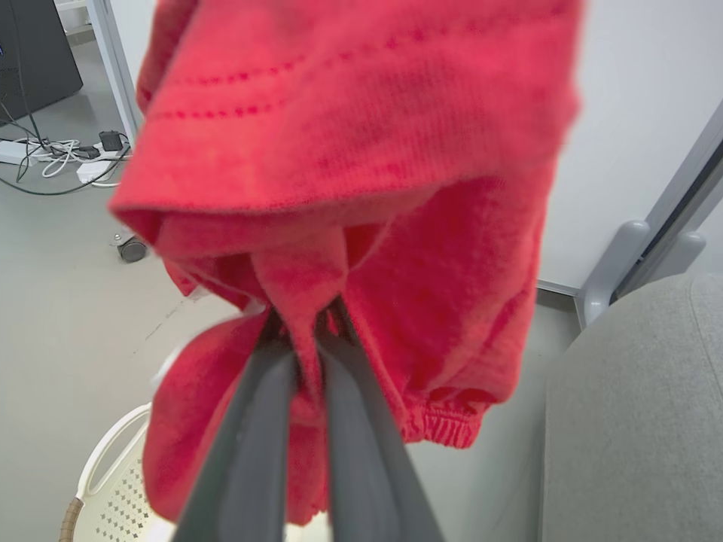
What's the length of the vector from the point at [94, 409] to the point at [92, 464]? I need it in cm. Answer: 25.8
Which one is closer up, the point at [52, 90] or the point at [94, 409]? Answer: point at [94, 409]
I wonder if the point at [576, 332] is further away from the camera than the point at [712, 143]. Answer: Yes.
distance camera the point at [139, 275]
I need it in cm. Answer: 75.4
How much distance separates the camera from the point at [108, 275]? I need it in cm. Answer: 74.6
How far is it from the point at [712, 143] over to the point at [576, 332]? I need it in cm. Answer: 37.1
